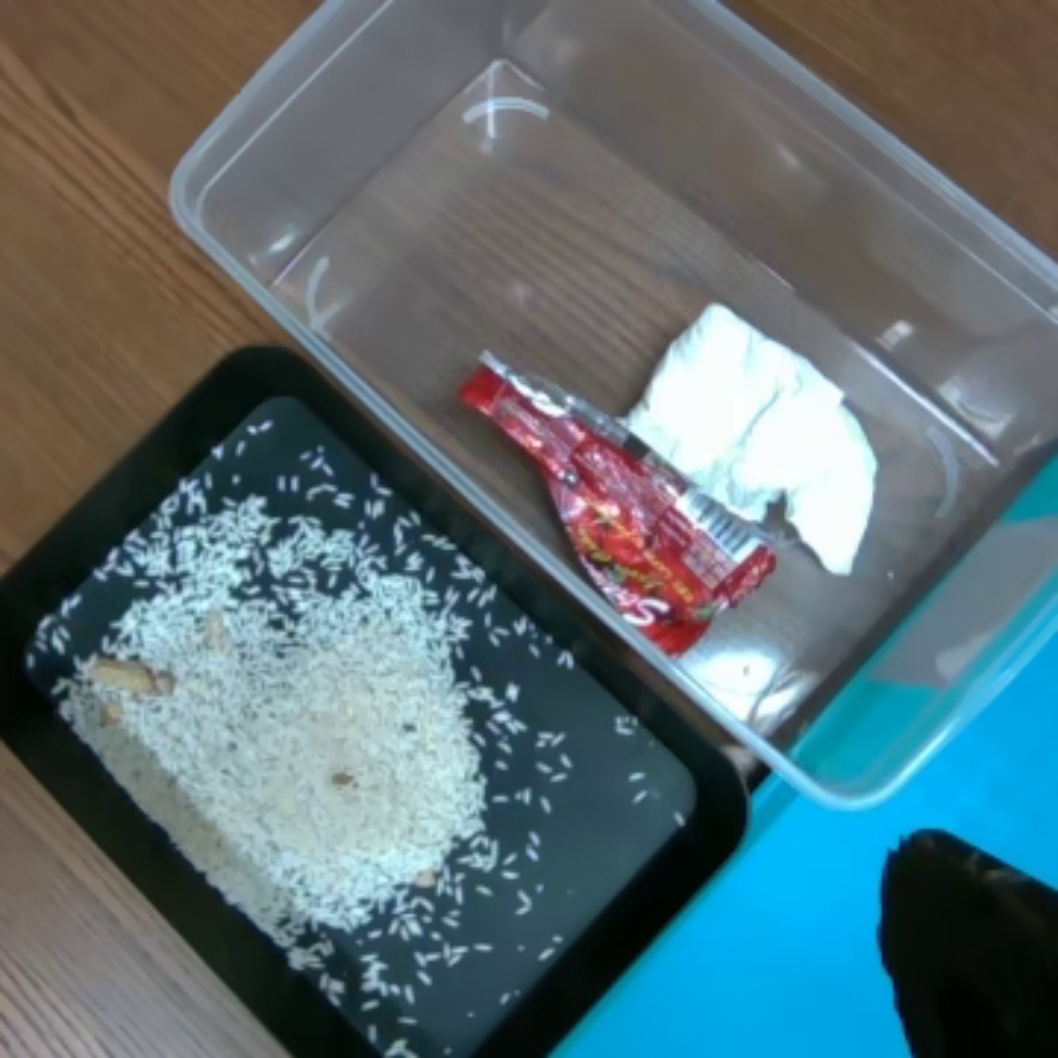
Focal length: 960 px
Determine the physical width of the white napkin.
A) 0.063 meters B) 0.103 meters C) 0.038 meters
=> A)
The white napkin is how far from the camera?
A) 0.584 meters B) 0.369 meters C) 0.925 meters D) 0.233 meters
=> B)
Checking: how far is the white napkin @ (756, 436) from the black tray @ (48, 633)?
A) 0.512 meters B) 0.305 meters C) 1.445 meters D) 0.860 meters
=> B)
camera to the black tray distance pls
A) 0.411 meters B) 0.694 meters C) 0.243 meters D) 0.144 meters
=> A)
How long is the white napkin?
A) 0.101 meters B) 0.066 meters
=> A)
